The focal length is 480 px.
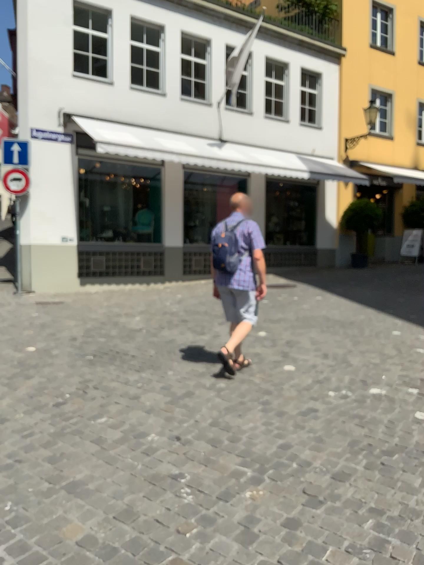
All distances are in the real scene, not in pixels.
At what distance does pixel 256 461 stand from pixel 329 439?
0.59 m

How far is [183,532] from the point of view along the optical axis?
2.14 meters

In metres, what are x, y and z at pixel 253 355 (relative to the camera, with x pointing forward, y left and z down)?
(4.91, -0.42, 0.77)

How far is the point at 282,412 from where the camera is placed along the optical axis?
347 cm

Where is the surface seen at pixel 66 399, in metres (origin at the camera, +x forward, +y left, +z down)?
(3.69, 1.13, 0.92)

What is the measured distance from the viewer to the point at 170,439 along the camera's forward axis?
3.03 metres

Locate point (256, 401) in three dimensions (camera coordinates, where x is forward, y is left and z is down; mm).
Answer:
(3674, -333, 930)

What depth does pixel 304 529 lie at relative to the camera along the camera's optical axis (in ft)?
7.05

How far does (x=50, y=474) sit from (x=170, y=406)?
1.12 meters

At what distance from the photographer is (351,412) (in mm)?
3508

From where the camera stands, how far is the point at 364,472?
2.66m

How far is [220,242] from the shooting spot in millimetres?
4207

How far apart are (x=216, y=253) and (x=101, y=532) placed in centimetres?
258

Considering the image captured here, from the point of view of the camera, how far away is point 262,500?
7.76 ft

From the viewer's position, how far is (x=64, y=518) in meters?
2.23

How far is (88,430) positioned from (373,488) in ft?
5.89
